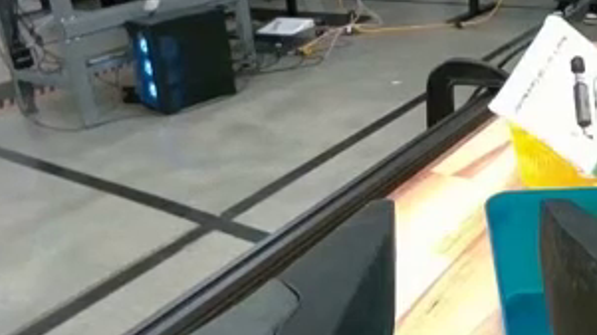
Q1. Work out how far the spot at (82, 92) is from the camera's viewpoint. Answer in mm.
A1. 3307mm.

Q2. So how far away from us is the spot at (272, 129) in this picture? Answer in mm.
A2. 3003mm.

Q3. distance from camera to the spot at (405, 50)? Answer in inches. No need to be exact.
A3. 154in.

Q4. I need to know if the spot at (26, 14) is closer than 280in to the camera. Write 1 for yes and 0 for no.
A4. 1

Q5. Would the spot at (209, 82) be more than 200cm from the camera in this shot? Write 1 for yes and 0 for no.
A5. 1

